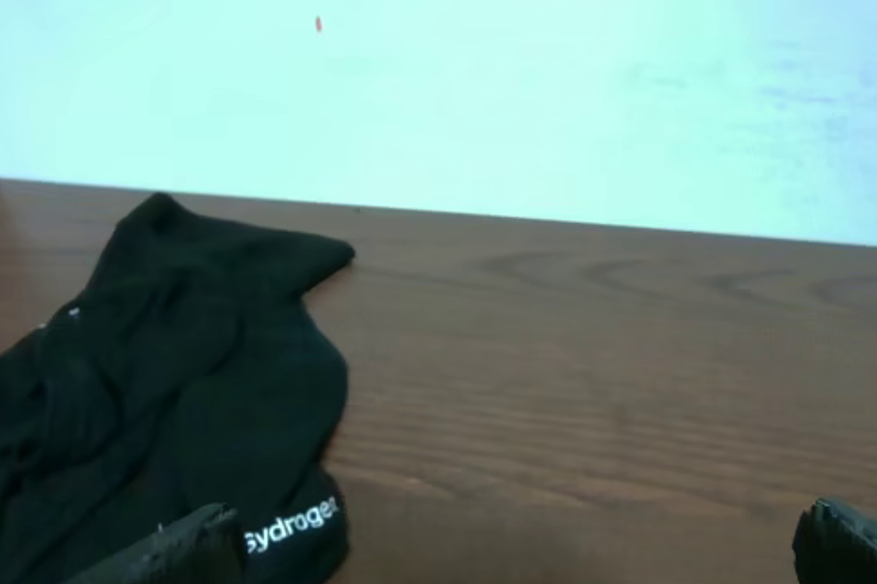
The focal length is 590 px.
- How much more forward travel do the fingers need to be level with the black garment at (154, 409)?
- 19.7 cm
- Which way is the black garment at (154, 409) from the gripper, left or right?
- Left
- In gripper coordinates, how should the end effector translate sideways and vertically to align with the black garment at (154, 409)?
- Left: 20.4 cm, down: 11.1 cm
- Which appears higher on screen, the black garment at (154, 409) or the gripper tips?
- The black garment at (154, 409)
